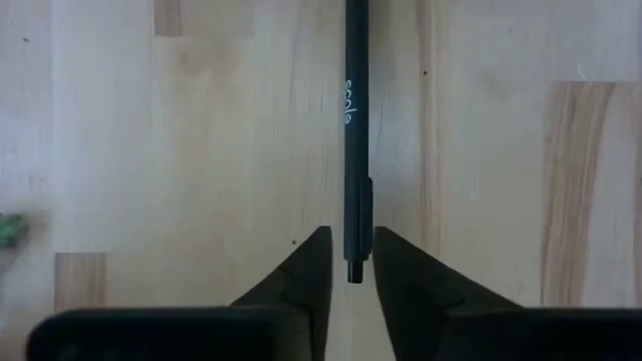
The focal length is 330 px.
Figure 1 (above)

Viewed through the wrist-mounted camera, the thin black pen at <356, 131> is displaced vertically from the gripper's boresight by 1.2 in up.
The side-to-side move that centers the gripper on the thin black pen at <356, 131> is 0.1 in right.
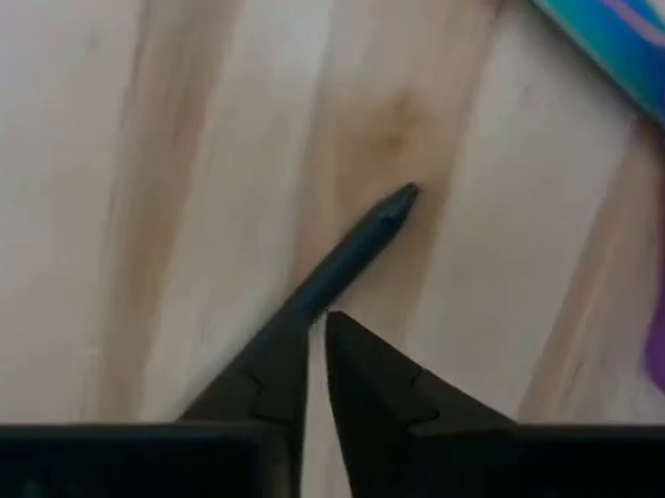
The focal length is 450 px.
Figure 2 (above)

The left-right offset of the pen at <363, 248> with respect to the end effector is 0.5 in right.
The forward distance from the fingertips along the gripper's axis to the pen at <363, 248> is 0.6 in.
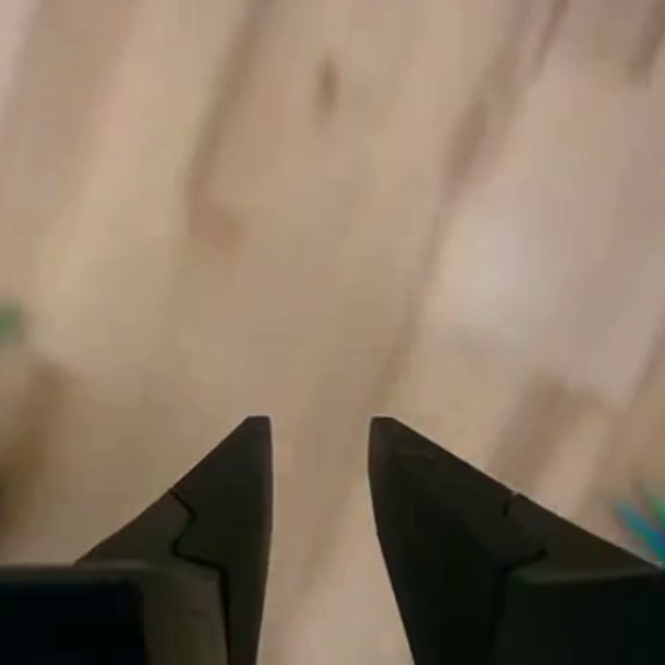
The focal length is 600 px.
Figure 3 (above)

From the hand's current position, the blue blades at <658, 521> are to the right.
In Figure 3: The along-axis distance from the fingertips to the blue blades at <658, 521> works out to 4.8 in.
